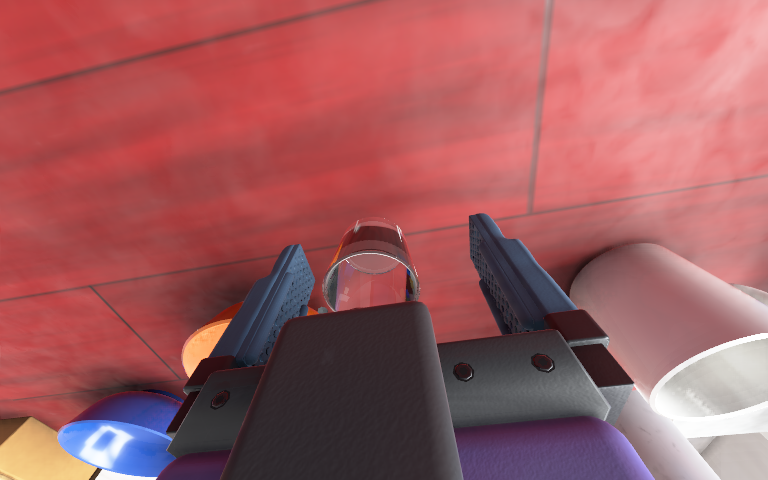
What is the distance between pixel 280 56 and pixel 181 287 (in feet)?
0.674

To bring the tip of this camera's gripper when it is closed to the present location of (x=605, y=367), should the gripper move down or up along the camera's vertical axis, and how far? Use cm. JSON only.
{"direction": "down", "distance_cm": 2.6}

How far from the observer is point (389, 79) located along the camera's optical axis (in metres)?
0.156

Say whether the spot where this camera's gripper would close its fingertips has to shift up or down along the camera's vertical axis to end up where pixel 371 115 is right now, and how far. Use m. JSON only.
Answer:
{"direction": "up", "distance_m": 0.082}

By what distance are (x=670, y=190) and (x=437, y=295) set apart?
0.600 feet

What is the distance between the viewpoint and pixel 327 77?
0.510 ft

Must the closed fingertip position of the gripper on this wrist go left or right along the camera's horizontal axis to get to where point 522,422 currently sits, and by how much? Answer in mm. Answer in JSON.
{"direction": "right", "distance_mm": 26}

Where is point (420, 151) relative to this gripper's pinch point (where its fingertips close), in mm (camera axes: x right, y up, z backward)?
(22, 64, -19)

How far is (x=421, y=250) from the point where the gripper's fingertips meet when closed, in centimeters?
6.5

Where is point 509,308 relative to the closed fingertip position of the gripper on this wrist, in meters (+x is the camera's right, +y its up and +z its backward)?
(0.046, -0.020, 0.056)

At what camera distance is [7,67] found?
0.502 feet

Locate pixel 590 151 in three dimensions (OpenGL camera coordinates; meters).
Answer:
(0.135, 0.058, -0.177)

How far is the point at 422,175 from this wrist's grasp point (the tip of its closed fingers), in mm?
62

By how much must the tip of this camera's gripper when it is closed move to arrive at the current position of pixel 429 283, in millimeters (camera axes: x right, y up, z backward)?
(38, -32, -76)

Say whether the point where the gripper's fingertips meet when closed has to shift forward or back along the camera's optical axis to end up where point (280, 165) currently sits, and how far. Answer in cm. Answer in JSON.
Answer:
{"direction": "forward", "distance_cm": 2.3}

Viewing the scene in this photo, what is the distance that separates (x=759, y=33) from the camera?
5.71 inches

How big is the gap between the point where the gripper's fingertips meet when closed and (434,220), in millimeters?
61

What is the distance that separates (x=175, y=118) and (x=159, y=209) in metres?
0.071

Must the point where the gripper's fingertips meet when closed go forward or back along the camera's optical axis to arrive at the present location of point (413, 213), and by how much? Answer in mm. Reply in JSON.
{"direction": "forward", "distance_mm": 42}

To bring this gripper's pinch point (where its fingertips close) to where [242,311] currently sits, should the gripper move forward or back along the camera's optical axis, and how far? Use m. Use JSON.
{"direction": "back", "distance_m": 0.046}
